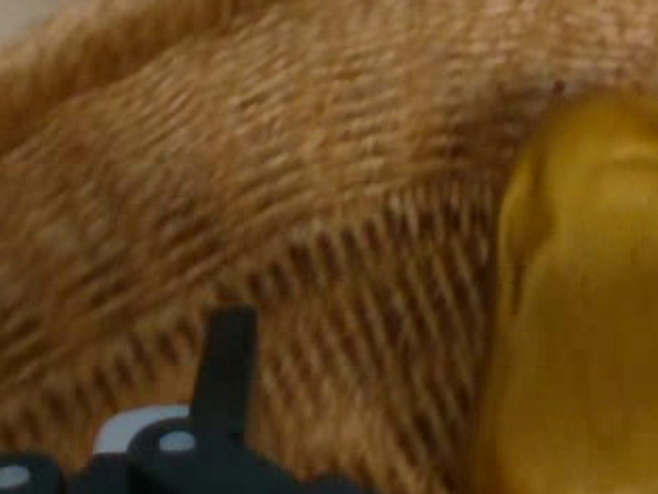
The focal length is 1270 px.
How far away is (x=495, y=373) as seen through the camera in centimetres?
23.4

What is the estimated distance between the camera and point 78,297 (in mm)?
269

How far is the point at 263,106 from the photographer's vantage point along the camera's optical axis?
0.261 meters

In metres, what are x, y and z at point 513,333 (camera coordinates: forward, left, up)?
(0.232, -0.034, -0.016)

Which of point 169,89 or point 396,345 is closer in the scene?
point 169,89

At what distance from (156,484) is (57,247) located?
0.454 ft

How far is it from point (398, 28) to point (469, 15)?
0.014 m

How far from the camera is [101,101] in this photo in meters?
0.235

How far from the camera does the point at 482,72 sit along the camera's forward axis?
0.265 metres

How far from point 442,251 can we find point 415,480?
50 millimetres

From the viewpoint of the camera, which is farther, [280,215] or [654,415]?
[280,215]

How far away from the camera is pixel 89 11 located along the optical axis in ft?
0.700

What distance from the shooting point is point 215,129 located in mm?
260

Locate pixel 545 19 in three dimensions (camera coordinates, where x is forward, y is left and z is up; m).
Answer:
(0.251, -0.043, 0.045)

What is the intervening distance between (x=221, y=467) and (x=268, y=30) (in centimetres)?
12.4

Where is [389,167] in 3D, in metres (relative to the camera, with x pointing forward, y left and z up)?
(0.276, -0.013, 0.017)

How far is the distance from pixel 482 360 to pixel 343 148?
0.059 m

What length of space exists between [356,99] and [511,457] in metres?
0.083

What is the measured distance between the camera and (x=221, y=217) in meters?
0.273

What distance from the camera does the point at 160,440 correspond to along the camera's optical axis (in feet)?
0.453

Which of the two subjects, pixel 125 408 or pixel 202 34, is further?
pixel 125 408
